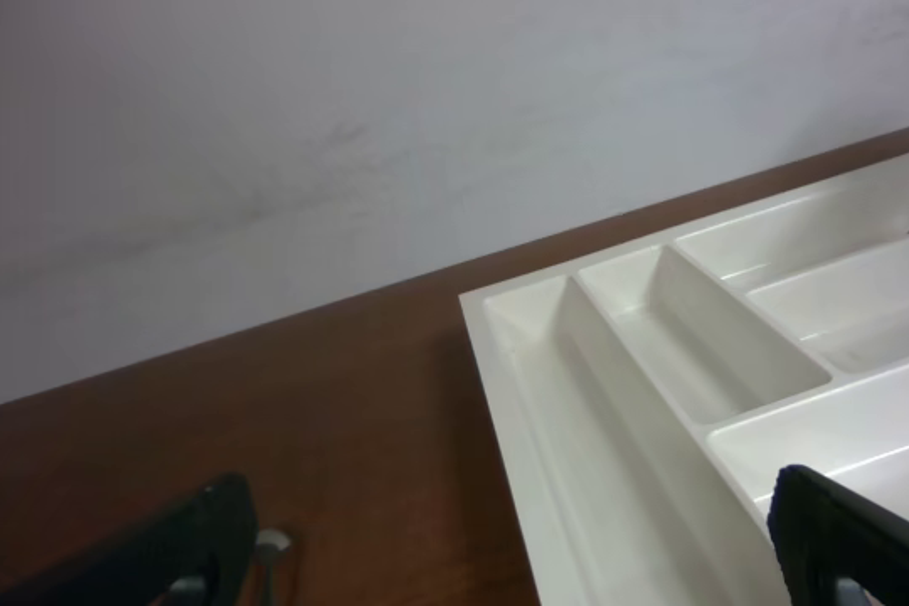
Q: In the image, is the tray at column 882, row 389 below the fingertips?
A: no
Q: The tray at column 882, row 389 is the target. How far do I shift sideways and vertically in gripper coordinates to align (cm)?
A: 18.5 centimeters to the right; 8.7 centimeters down
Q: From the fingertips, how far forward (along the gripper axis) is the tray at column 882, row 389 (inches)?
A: 6.1 inches
